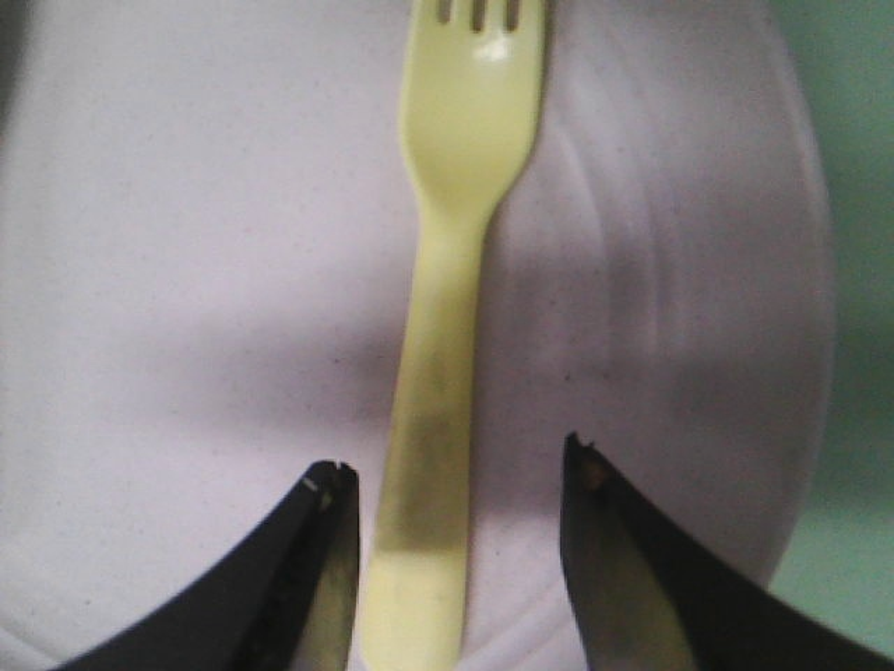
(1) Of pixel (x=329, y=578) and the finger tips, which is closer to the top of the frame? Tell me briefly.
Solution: The finger tips are nearer the top of the frame than pixel (x=329, y=578).
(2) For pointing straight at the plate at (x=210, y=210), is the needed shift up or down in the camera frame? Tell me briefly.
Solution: In the picture, up.
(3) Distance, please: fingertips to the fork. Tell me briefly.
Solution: Estimated at 8.1 cm.
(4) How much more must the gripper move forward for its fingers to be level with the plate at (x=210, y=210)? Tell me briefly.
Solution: 4.5 cm.
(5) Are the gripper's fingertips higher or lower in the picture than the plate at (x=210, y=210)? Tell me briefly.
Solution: The gripper's fingertips are lower in the picture.
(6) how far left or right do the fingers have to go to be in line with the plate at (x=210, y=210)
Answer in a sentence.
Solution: That's 5.2 cm to the left.
